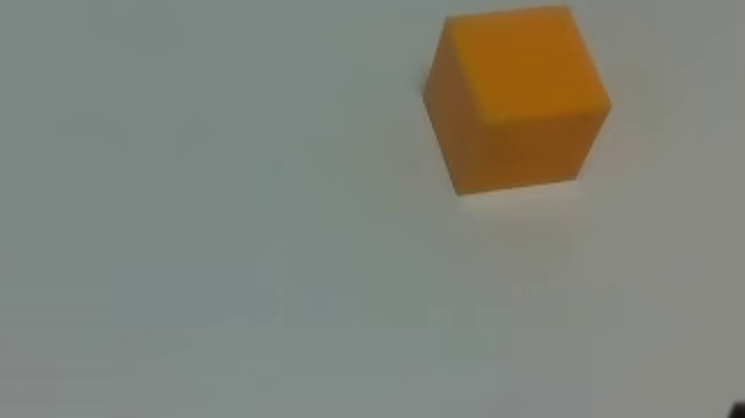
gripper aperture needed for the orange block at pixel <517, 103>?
4.9 centimeters.
